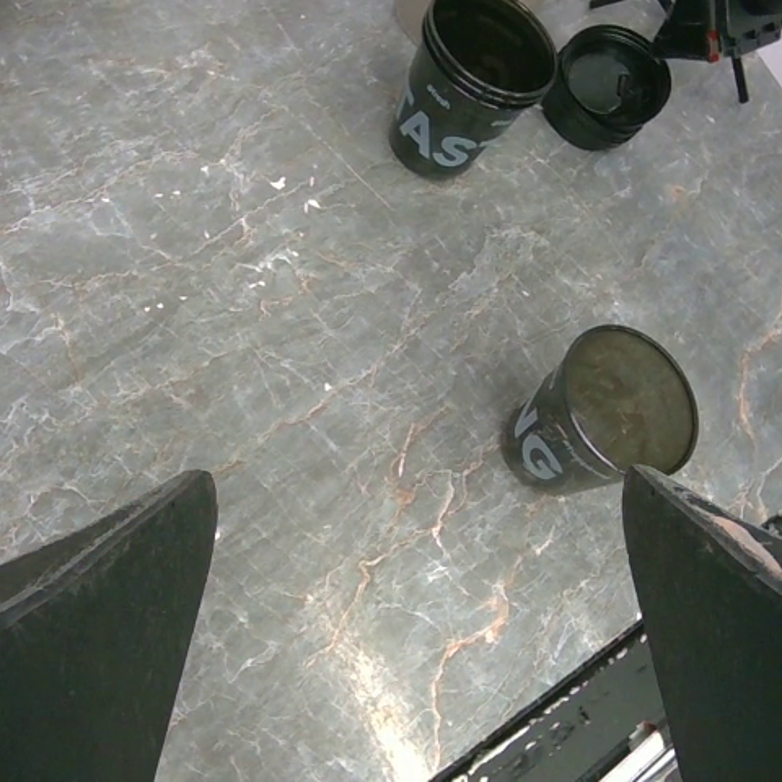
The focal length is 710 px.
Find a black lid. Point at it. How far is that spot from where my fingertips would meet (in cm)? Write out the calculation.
Where the fingertips would meet: at (415, 481), depth ≈ 14.9 cm
Black lid: at (613, 88), depth ≈ 57.7 cm
Forward = object depth - fingertip depth = 57.7 - 14.9 = 42.8 cm
Right of the fingertips ≈ 15.7 cm
Down from the fingertips ≈ -26.9 cm
Straight-line distance = √(forward² + right² + down²) = √(42.8² + 15.7² + (-26.9)²) = 52.9 cm
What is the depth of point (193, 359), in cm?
38.9
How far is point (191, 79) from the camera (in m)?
0.46
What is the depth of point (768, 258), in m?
0.63
